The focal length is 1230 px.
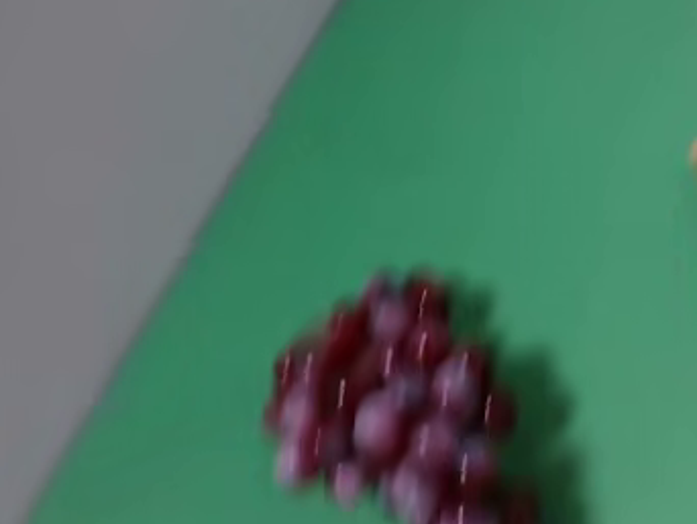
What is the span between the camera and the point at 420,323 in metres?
0.388

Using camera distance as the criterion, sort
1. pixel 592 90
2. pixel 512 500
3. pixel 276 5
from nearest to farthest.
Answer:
pixel 512 500 → pixel 592 90 → pixel 276 5

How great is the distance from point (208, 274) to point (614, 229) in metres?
0.182

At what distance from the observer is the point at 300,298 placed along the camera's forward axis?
49.2 centimetres

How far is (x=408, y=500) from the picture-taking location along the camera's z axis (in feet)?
1.183

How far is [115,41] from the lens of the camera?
551 mm

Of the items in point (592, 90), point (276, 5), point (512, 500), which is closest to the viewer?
point (512, 500)

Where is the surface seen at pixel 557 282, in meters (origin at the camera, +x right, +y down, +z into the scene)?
(0.073, 0.007, 0.430)

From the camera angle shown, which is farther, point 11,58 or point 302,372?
point 11,58

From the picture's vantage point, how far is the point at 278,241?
1.696ft

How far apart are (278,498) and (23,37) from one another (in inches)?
8.74

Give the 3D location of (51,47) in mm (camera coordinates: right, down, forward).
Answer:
(-126, -91, 527)

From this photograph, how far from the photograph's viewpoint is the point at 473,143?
19.07 inches

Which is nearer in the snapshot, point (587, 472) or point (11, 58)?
point (587, 472)

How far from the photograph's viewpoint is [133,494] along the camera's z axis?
48.2 centimetres

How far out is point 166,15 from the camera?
568mm

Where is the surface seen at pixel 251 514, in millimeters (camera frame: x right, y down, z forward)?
(-34, 90, 444)

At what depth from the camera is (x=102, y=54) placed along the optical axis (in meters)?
0.547

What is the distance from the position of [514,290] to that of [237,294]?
0.423ft

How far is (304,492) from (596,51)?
20.0 centimetres

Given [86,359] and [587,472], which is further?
[86,359]

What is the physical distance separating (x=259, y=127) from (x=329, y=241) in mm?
134

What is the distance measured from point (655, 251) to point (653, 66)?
0.080 meters
